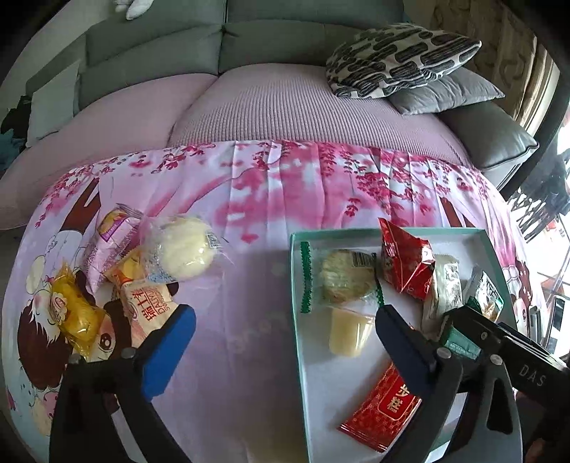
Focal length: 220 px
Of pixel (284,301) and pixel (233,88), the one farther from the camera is pixel (233,88).
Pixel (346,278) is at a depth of 0.18 meters.
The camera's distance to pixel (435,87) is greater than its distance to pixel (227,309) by 0.15 meters.
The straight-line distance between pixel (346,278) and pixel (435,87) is 0.56 meters.
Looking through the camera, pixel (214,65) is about 0.61 meters away.
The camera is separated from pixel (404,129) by 0.37 meters.
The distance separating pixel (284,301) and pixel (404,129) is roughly 0.43 meters.
